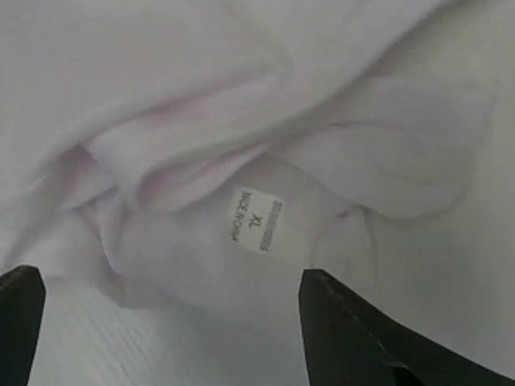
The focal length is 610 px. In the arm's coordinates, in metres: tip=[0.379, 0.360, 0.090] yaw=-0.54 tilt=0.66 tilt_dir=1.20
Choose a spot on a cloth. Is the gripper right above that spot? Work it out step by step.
Cloth: at (87, 112)
Going straight down, the gripper lands at: (203, 213)
Gap right in the picture ≈ -0.040 m
Gap up in the picture ≈ 0.036 m
Picture right, in the arm's axes = (cos(yaw), sin(yaw)) = (cos(-0.54), sin(-0.54)) = (0.858, -0.514)
Picture up, in the arm's axes = (-sin(yaw), cos(yaw)) = (0.514, 0.858)
Move = gap right × picture right + gap up × picture up = -0.040 × (0.858, -0.514) + 0.036 × (0.514, 0.858) = (-0.016, 0.051) m
Target = tip + move = (0.379, 0.360) + (-0.016, 0.051) = (0.363, 0.411) m
Length of the move = √((-0.016)² + 0.051²) = 0.053 m
Lined up (within 0.02 m)? 0.053 ≥ 0.02, so no
